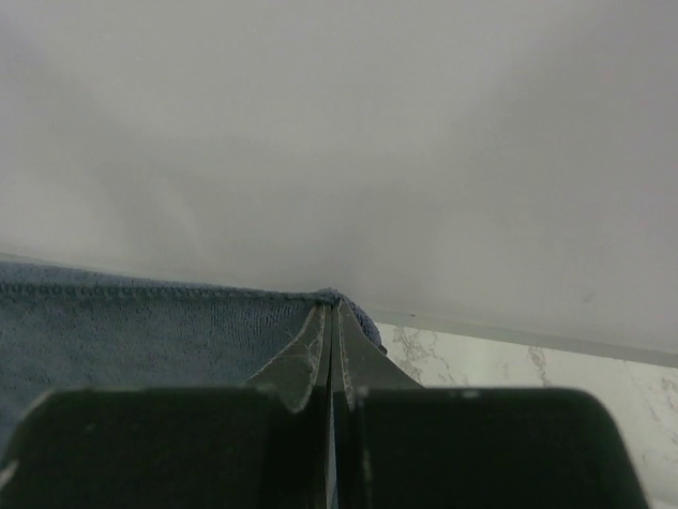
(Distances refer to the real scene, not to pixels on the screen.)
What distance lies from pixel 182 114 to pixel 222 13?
4.10 inches

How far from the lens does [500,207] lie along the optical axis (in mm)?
386

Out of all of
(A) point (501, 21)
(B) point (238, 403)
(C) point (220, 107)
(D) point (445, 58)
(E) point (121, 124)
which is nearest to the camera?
(B) point (238, 403)

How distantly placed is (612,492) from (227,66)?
0.35 meters

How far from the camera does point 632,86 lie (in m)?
0.28

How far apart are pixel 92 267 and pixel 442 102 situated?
0.55 meters

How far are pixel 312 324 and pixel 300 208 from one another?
32.2 centimetres

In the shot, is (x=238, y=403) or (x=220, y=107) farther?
(x=220, y=107)

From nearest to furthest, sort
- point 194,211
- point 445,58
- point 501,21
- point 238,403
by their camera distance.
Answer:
1. point 238,403
2. point 501,21
3. point 445,58
4. point 194,211

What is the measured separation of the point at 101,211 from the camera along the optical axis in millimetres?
499

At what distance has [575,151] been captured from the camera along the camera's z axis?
12.87 inches

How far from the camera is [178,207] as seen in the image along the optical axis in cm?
46.8

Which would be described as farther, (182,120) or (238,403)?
(182,120)

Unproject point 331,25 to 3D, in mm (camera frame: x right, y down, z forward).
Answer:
(-5, -156, 282)

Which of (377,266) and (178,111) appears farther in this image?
(377,266)

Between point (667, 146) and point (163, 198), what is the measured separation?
465mm

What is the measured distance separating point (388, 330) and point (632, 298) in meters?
0.28

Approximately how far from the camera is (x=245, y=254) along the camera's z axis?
51.9cm

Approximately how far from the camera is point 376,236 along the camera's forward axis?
449 millimetres

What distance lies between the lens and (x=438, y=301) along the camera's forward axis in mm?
530

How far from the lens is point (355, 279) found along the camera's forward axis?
1.712 feet

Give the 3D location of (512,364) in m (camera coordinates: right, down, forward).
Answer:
(0.216, 0.137, 0.518)

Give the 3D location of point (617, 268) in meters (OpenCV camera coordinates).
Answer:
(0.284, 0.014, 0.424)
